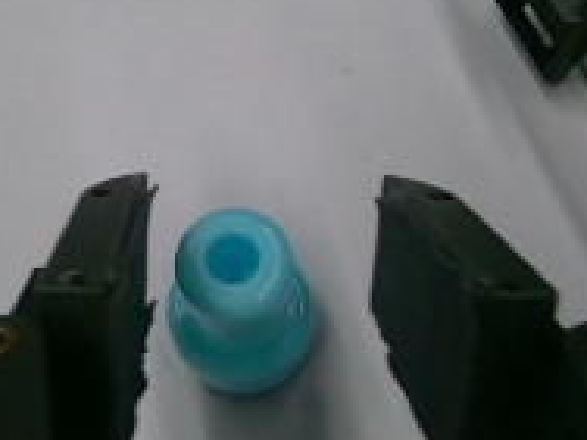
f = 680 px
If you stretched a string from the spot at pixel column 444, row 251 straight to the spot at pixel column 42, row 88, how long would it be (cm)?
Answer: 11.3 cm
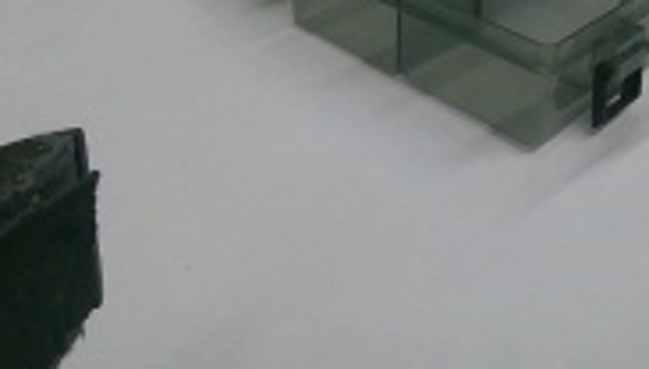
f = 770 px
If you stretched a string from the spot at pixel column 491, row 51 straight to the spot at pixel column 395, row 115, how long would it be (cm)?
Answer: 4.8 cm
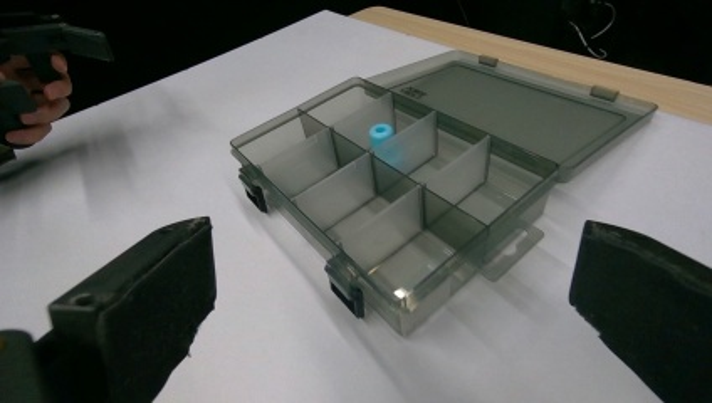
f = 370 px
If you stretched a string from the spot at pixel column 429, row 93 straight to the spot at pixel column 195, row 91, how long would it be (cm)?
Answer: 31.0 cm
